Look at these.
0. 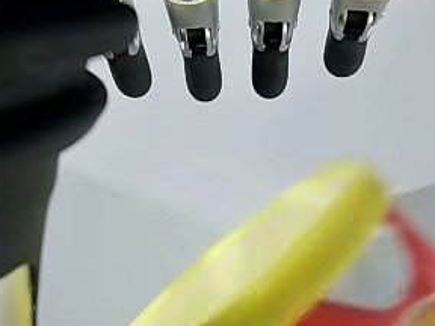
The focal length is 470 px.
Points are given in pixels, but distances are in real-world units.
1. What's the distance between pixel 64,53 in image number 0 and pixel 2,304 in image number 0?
About 4.1 cm.
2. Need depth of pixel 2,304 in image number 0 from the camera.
About 7.5 cm.
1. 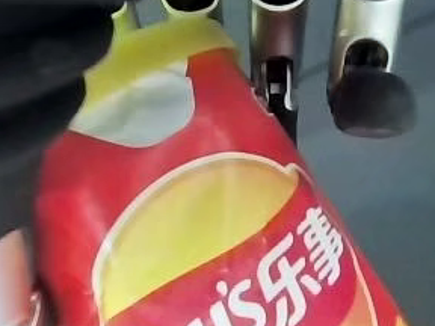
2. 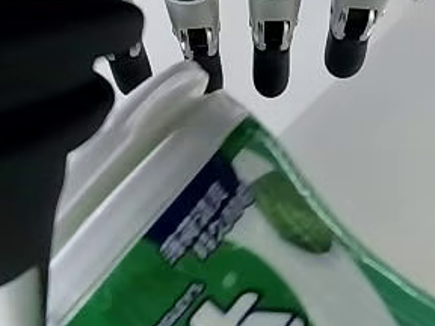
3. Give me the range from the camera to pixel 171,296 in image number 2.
About 9.6 cm.
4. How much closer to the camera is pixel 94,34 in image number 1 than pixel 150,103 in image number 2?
5.1 cm.
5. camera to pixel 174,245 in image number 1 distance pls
About 8.7 cm.
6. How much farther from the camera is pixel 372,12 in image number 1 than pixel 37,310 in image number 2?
3.1 cm.
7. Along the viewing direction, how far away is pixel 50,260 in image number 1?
About 8.8 cm.
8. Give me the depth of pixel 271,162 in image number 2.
About 10.6 cm.
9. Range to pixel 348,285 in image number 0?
About 12.3 cm.
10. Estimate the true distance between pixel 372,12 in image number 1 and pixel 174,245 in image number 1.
About 6.7 cm.
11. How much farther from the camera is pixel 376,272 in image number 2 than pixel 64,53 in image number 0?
4.5 cm.
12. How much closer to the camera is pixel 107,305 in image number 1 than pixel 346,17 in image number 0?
5.5 cm.
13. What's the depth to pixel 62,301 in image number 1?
About 8.9 cm.
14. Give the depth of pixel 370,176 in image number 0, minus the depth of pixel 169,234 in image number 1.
3.1 cm.
